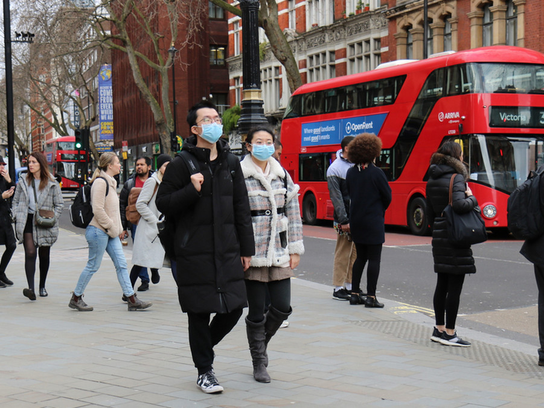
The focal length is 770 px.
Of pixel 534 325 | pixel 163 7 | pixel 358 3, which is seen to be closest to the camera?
pixel 534 325

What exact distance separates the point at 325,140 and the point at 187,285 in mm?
19049

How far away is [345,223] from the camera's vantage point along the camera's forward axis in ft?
28.5

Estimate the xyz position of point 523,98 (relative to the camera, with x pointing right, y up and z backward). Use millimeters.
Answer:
(5858, 2466, -17965)

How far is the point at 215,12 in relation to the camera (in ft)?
206

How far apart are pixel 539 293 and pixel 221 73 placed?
190ft

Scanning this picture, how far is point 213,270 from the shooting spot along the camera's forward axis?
15.9 ft

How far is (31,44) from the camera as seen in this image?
32.0m

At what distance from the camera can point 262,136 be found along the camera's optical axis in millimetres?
5484

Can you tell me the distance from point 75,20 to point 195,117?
90.4 feet

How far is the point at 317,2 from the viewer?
4044 centimetres

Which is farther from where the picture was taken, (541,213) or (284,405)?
(541,213)

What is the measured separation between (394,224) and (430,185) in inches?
605

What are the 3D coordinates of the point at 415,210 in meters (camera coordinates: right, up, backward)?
(3.68, -0.16, -19.79)

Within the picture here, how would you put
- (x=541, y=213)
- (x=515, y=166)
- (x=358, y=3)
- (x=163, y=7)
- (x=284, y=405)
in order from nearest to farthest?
(x=284, y=405) → (x=541, y=213) → (x=515, y=166) → (x=358, y=3) → (x=163, y=7)

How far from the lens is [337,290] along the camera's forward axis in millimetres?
9111

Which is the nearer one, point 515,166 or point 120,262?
point 120,262

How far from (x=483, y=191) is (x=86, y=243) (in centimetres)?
908

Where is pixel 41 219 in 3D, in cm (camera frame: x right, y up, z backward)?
(-273, -19, -914)

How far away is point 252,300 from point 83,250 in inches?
440

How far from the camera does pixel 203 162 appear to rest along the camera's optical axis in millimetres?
4968

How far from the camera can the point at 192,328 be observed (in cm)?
498

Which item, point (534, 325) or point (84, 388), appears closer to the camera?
point (84, 388)
